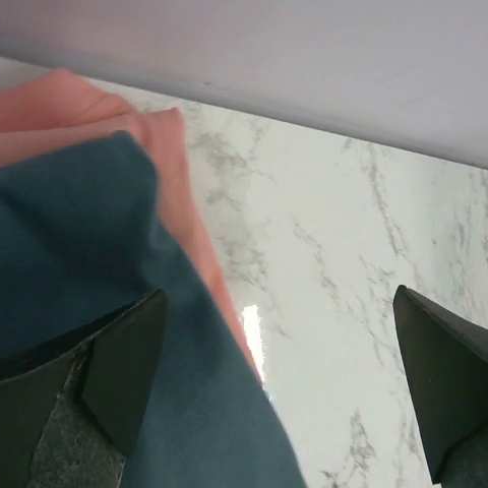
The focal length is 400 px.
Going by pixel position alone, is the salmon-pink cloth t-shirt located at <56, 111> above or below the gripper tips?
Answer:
Above
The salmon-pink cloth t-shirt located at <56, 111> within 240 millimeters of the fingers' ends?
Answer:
Yes
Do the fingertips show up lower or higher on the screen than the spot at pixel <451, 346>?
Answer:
Higher
